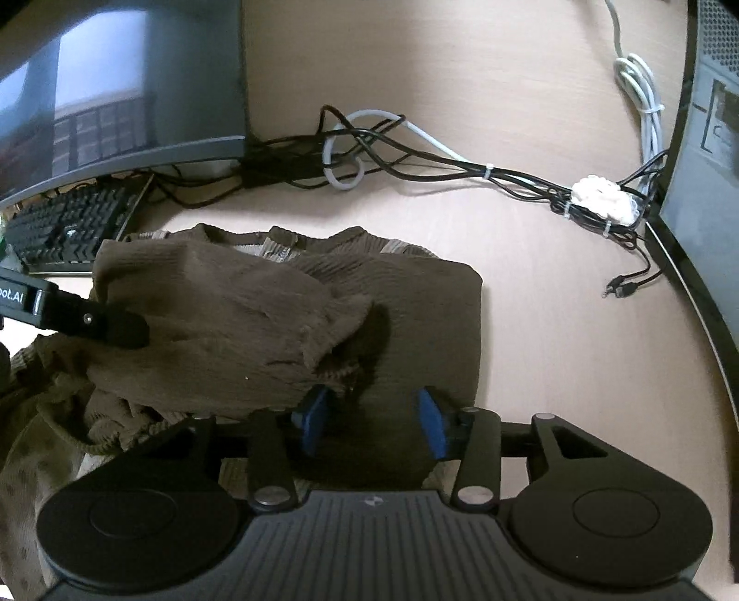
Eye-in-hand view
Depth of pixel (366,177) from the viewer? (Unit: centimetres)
36.7
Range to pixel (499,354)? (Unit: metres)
0.192
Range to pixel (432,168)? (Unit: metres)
0.361
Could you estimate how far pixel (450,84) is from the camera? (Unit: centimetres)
30.2
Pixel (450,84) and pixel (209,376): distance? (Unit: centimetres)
35.7
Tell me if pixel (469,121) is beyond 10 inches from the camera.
yes
